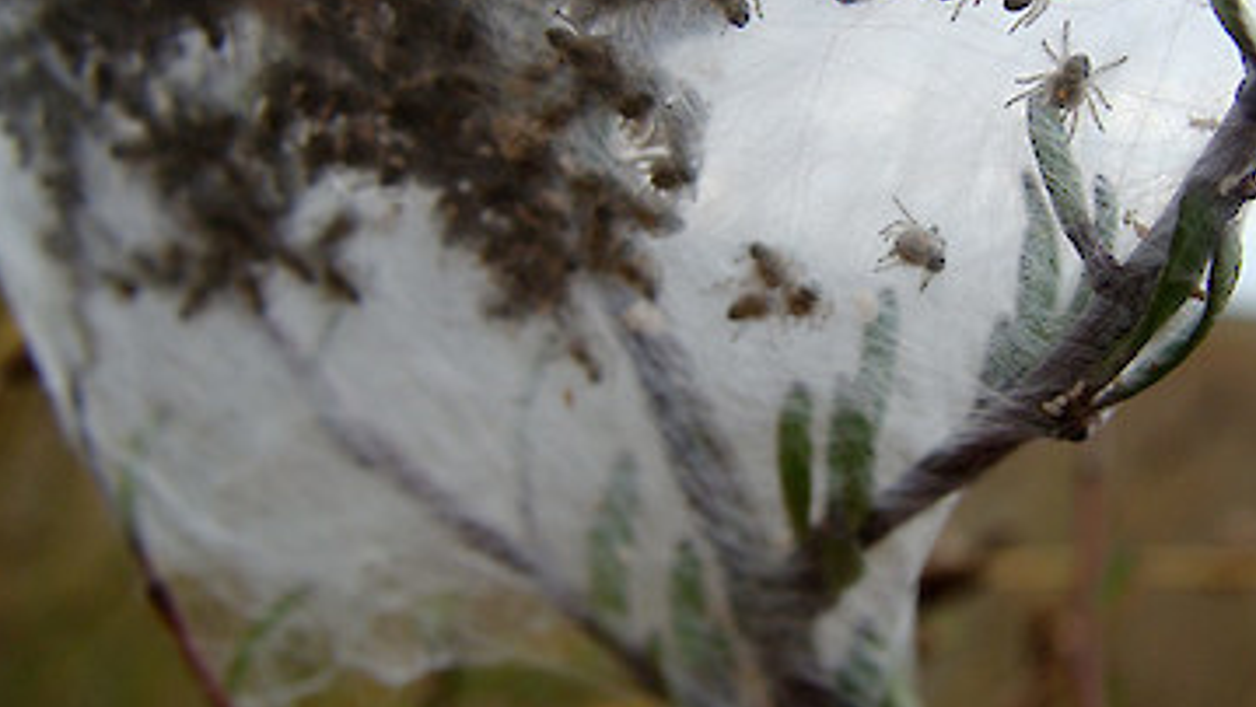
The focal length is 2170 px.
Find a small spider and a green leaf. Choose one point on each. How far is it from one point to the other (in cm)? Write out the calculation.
Small spider: at (1068, 82), depth ≈ 9.3 cm
Green leaf: at (858, 442), depth ≈ 9.7 cm
Difference across the image ≈ 1.8 cm
Depth difference = 9.7 − 9.3 = 0.4 cm
Total distance = √(difference across the image² + depth difference²) = √(1.8² + 0.4²) = 1.8 cm
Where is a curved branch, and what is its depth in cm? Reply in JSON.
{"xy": [1124, 295], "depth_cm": 8.9}
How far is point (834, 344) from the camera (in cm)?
10.1
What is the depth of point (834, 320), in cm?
10.0
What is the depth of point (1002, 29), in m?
0.095
